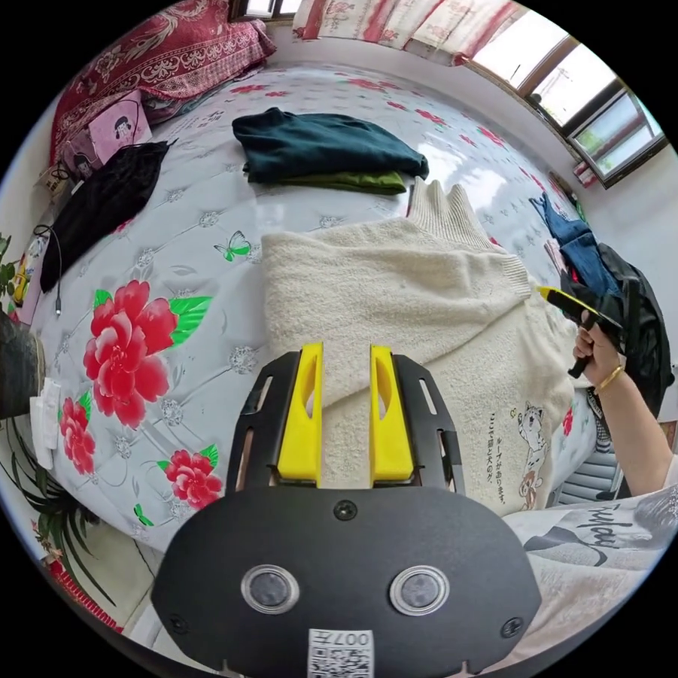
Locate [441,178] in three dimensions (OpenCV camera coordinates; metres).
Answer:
(0.227, -0.370, 0.366)

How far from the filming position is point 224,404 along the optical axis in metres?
0.205

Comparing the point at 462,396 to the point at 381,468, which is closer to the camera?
the point at 381,468

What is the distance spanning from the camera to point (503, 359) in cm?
25.2

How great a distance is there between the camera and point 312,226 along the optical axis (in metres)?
0.272

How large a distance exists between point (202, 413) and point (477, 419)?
33.7 cm

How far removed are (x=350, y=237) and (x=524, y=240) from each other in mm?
497

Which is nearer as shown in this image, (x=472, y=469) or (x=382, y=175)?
(x=472, y=469)

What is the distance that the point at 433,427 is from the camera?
0.072 metres

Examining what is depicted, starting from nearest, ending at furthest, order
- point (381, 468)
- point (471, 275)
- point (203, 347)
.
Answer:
point (381, 468) → point (203, 347) → point (471, 275)

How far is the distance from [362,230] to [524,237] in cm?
48.8

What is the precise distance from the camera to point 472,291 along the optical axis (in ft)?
0.867

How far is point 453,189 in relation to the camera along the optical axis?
0.326 m

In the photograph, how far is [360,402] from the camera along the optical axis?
0.224 metres

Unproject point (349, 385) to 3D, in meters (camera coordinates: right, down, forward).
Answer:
(0.010, 0.047, 0.208)

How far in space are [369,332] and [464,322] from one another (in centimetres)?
13.7

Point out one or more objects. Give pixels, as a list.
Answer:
- floral bed cover (137, 280)

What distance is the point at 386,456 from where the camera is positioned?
0.063 m
